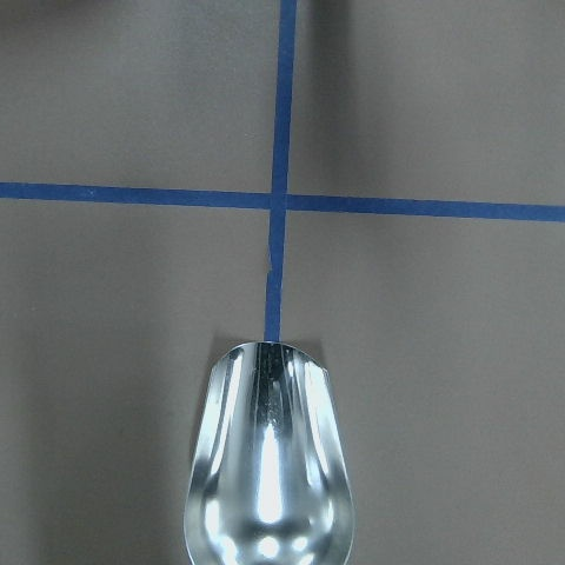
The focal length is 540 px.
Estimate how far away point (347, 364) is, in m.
0.350
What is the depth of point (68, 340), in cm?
34.8
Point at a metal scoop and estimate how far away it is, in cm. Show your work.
Pixel: (268, 500)
Endpoints: (194, 453), (341, 453)
Size in the image = 341 - 194 = 147 px
Real size ≈ 9.0 cm
Distance = focal length · real size / size in the image = 540 · 9.0 / 147 = 33.1 cm
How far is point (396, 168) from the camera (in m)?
0.347
